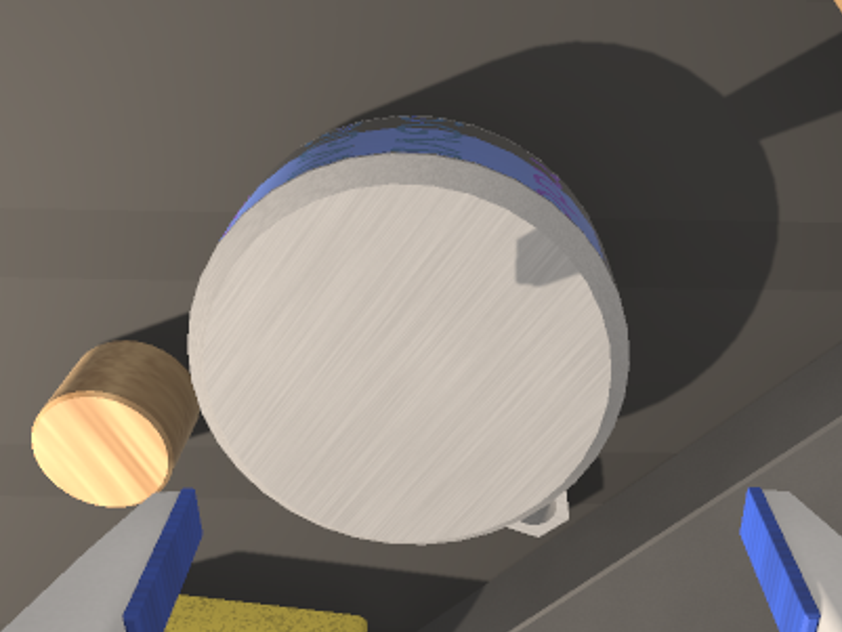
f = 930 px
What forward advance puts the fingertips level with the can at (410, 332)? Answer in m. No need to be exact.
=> 0.05 m from the fingertips.
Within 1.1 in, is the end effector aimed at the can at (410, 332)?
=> Yep
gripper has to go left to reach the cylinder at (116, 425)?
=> Yep
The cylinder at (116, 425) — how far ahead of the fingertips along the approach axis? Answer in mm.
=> Roughly 57 mm ahead of the tips.
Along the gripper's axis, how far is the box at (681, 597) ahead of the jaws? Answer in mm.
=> 59 mm.
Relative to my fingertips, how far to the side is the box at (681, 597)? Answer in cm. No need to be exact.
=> About 5 cm right, I think.
